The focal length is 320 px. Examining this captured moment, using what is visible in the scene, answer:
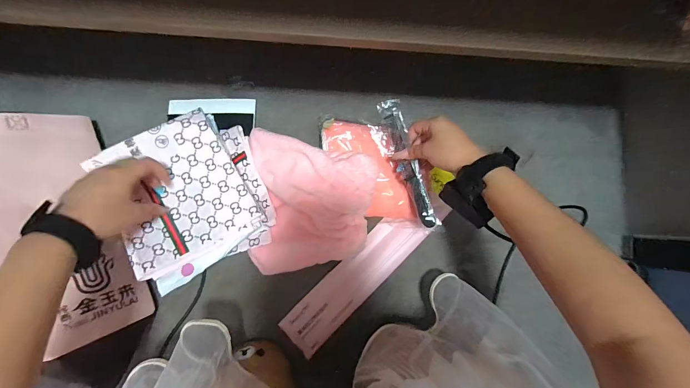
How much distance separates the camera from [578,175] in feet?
1.893

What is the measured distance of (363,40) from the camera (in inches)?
21.85

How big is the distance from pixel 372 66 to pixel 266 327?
0.469m

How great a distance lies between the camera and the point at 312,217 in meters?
0.463

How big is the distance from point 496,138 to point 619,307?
391 millimetres

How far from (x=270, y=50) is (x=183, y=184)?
0.858ft

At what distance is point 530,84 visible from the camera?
1.775ft

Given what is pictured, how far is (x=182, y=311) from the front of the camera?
502mm

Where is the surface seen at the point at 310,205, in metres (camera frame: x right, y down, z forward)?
(-0.049, 0.016, 0.456)

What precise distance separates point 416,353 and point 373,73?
1.471 ft

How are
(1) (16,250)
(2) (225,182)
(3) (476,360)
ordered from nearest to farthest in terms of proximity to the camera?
(1) (16,250)
(3) (476,360)
(2) (225,182)

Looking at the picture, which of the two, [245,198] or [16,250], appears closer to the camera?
[16,250]

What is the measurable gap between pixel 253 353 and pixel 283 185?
0.246 m

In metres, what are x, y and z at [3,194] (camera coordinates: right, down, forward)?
(-0.416, 0.000, 0.394)

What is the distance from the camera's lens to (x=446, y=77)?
0.567 meters

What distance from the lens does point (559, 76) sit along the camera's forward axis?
52.3cm

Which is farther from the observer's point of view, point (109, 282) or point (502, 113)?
point (502, 113)

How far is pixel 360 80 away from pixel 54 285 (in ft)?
1.637

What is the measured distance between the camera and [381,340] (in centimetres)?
44.9

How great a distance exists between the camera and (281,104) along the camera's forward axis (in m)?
0.554

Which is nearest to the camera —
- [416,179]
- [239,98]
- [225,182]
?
[225,182]

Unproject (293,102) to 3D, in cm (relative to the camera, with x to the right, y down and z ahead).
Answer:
(-9.0, -15.9, 56.0)

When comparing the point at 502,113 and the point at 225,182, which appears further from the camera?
the point at 502,113
